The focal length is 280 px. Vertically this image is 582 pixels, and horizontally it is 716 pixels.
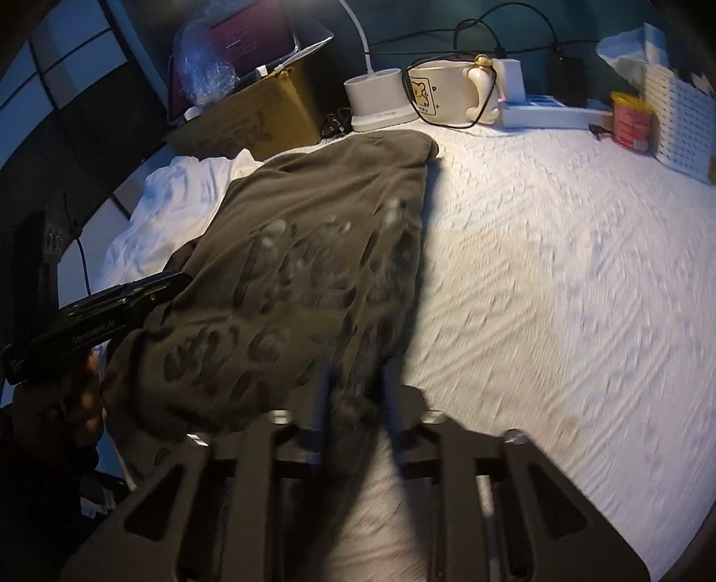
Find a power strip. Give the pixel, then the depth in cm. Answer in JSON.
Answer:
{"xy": [555, 114], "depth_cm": 20.7}

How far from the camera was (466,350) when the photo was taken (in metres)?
0.121

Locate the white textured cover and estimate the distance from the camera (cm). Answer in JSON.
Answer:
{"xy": [559, 268], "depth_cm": 12.6}

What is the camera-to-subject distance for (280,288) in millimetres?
158

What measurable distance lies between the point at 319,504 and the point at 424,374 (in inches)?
2.98

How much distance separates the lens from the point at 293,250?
6.71 inches

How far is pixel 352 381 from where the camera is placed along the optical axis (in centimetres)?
11.2

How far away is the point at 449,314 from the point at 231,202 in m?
0.216

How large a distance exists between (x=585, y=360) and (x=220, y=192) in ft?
1.276

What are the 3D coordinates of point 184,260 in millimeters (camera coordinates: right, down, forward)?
(-163, -31, 226)

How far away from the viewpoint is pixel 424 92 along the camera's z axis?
0.270 metres

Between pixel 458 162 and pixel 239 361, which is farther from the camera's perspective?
pixel 458 162

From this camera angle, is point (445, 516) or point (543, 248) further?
point (543, 248)

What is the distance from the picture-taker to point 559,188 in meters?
0.163

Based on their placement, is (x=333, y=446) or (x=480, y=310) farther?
(x=480, y=310)

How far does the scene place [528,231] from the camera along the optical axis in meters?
0.150

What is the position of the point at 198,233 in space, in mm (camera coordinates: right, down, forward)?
(-177, -67, 272)

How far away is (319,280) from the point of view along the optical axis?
0.153 metres

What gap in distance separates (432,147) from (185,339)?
241mm
